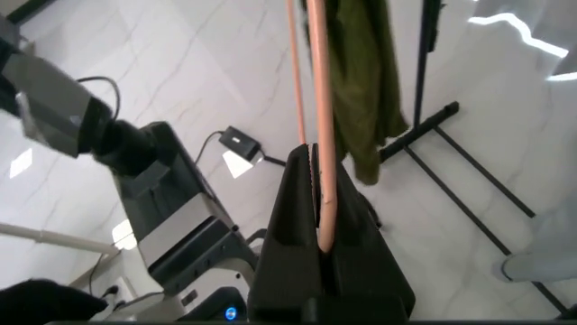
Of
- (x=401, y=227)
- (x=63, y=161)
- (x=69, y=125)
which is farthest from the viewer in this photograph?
(x=63, y=161)

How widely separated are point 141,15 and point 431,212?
247.7cm

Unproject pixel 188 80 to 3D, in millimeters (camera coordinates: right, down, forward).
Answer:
(-596, -508, 1764)

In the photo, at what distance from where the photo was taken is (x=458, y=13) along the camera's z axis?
1311 mm

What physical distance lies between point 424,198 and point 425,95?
1.477 ft

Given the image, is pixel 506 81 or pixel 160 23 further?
pixel 160 23

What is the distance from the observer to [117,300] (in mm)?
1321

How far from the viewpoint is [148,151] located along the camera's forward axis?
0.526 m

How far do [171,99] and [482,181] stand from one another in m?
1.628

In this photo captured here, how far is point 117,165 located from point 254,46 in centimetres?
136.8

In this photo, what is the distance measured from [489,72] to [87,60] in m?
2.728

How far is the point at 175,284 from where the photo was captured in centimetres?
45.4

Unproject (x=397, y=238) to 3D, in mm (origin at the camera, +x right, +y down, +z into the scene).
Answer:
(390, 263, 1027)

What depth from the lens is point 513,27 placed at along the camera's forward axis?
1195mm

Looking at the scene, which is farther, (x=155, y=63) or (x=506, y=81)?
(x=155, y=63)

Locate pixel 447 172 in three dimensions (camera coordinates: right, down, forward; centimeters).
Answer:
(59.0, 3.1, 106.1)

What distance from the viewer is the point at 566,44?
1075 millimetres

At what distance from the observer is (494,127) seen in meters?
1.068

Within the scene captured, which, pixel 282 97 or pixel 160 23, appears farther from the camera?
pixel 160 23

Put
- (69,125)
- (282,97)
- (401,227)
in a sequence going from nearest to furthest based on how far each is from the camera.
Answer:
(69,125) < (401,227) < (282,97)

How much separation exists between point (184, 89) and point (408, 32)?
126.5cm

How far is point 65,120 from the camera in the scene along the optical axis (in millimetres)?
388

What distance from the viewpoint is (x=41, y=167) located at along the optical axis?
6.533 ft
